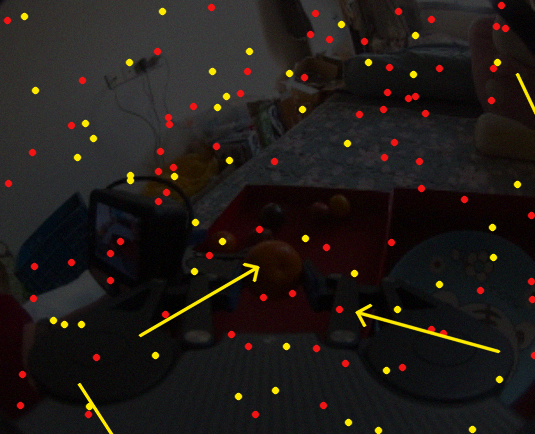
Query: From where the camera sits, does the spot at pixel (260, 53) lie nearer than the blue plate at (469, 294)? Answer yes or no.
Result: No
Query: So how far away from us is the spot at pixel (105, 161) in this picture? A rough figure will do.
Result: 41 inches
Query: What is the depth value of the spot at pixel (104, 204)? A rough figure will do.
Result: 6 inches
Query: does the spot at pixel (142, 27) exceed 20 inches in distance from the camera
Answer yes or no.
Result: Yes
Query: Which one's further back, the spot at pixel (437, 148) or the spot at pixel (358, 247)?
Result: The spot at pixel (437, 148)
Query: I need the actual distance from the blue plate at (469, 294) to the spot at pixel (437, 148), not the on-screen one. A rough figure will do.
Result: 13 inches
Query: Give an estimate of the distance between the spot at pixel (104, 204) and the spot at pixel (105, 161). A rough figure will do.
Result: 47 inches
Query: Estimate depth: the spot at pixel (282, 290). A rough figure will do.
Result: 5 inches
